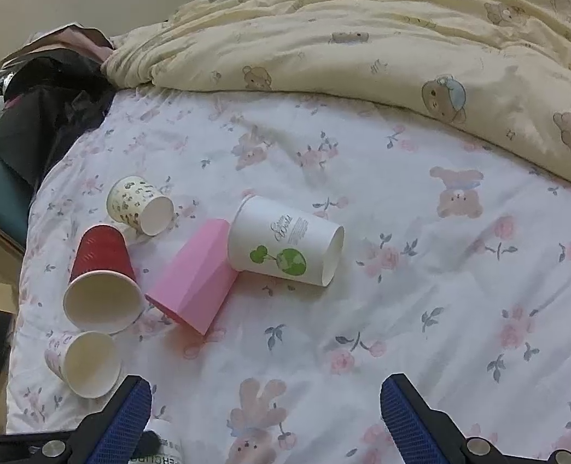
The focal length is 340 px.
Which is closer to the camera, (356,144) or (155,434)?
(155,434)

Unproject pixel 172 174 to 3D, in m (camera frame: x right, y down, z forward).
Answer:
(-0.167, -0.090, 0.480)

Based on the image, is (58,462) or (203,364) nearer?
(58,462)

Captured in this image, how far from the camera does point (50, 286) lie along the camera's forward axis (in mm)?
421

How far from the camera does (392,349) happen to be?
0.227 meters

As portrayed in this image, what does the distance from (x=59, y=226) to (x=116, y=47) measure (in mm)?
935

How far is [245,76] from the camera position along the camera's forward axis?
0.492 metres

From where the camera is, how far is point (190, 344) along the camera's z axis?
29.3 cm

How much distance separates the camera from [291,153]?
0.398 metres

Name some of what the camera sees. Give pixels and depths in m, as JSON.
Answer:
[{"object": "bed", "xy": [470, 275], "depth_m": 0.233}]

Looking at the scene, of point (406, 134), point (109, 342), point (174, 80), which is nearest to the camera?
point (109, 342)

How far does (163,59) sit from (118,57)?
11.63 inches

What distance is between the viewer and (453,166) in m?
0.295

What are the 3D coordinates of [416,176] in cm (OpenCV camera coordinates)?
(12.5, -5.7, 30.5)

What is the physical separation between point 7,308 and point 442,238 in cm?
203.7

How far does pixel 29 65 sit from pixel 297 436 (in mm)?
1333

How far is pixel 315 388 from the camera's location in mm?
230

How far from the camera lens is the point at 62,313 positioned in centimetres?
38.6
